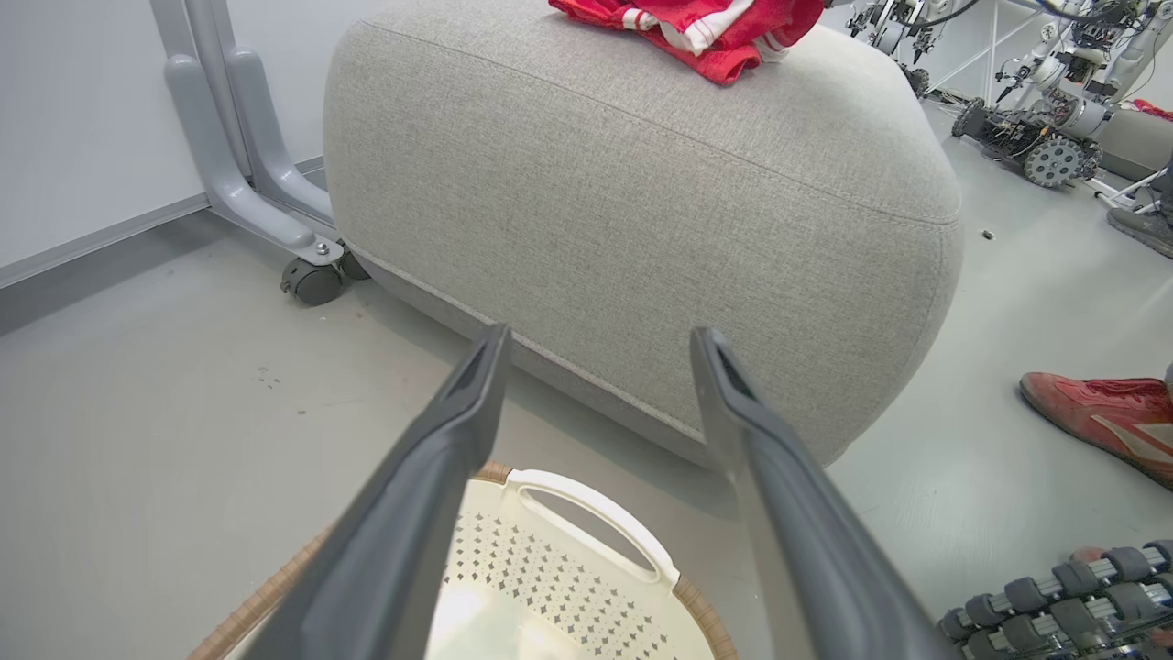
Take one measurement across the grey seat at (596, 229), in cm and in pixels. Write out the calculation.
Real size ≈ 51.9 cm
Edges: (334, 203), (959, 265)
Size in pixels = √((959 - 334)² + (265 - 203)²) = 628 px
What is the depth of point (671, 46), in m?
0.33
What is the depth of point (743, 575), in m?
0.41
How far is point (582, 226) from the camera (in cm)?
31.8
